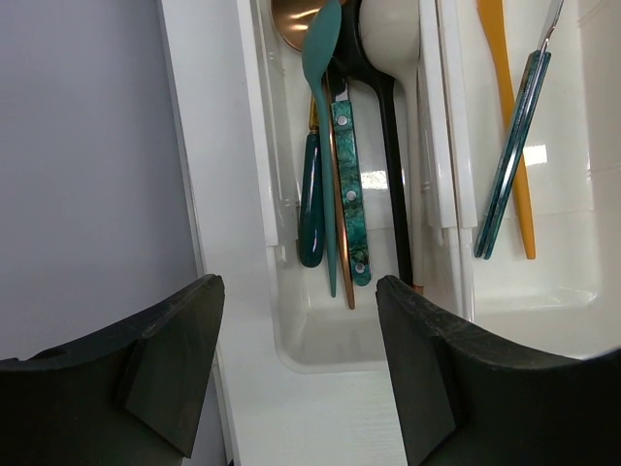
Give me the range from the camera to the teal spoon at <324, 29>.
204 mm

How far back from the lens is the teal marbled handle at <342, 109>?
232 mm

If the jaws kept going straight ahead, would they pass within 20 mm of the black spoon at <350, 58>? Return a boolean.
false

Robot self-check: advance 300 mm in gripper direction; still short of the black spoon at <350, 58>? Return a boolean.
false

